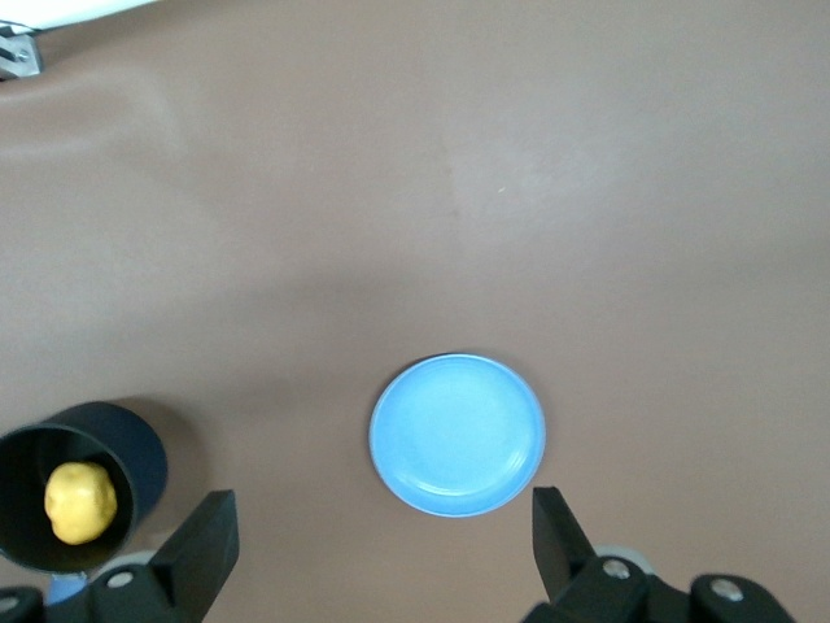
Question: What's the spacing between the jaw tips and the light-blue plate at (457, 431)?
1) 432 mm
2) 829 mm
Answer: 1

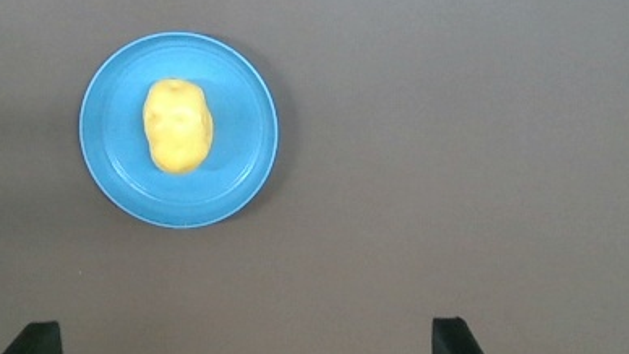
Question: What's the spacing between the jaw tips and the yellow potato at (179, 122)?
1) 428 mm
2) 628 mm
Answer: 1

